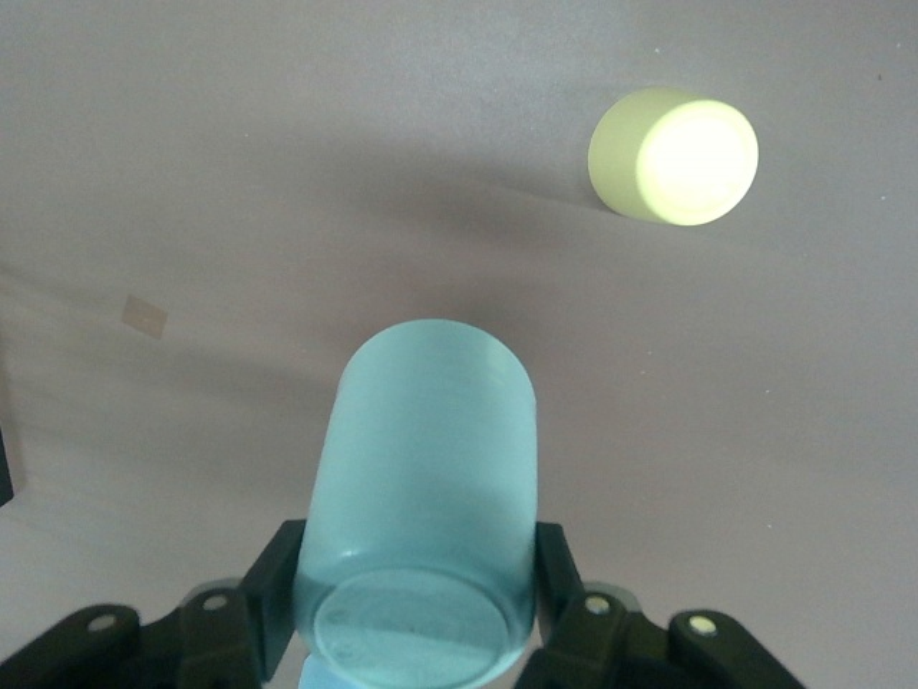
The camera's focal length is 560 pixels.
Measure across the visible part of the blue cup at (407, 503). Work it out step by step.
Physical span ≈ 5.7 cm
Endpoints: (311, 501), (535, 507)
Span in pixels = √((535 - 311)² + (507 - 501)²) = 224 px
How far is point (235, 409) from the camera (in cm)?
41.4
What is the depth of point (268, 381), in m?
0.404
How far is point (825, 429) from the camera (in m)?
0.396
